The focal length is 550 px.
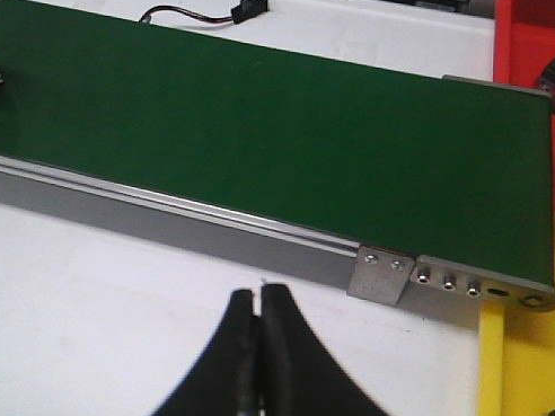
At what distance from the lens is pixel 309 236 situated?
342 millimetres

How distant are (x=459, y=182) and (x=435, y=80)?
3.49 inches

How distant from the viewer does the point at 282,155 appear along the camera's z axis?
369 mm

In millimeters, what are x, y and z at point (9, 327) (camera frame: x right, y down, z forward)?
(-180, 80, 374)

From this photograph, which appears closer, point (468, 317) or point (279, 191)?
point (279, 191)

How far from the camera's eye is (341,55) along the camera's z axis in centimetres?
51.8

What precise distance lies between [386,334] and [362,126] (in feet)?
0.460

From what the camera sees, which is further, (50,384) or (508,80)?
(508,80)

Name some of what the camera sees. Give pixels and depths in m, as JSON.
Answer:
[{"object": "red tray", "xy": [529, 28], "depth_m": 0.539}]

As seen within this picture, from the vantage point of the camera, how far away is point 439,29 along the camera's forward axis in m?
0.538

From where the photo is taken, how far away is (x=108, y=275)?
15.62 inches

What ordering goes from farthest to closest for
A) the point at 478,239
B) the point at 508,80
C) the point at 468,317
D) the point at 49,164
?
the point at 508,80 → the point at 468,317 → the point at 49,164 → the point at 478,239

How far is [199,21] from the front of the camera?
1.771ft

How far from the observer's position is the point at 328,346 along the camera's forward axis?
373mm

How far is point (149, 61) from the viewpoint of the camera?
0.413 metres

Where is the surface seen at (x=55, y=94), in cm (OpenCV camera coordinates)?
(-16.1, -8.2, 39.4)

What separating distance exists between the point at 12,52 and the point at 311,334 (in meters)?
0.410
